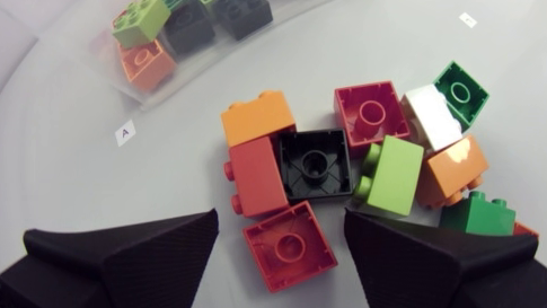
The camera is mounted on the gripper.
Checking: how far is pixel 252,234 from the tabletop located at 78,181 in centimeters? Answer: 15.7 centimetres
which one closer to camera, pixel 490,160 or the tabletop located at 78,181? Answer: pixel 490,160
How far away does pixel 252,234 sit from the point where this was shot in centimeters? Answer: 11.0 centimetres
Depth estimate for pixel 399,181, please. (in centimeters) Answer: 9.6 centimetres
